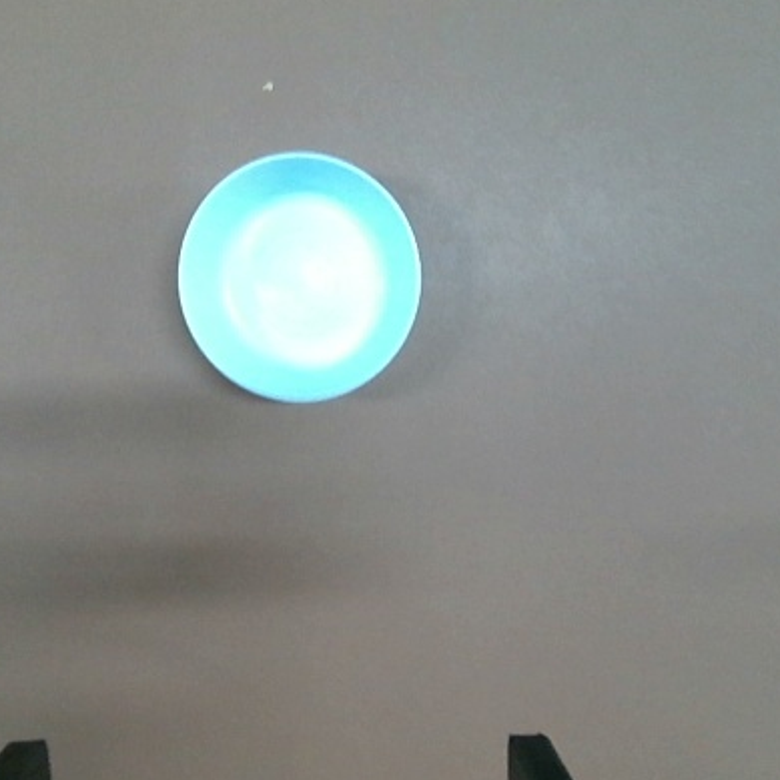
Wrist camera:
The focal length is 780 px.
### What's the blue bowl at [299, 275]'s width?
12.7 cm

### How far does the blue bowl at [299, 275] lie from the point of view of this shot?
42.7 cm

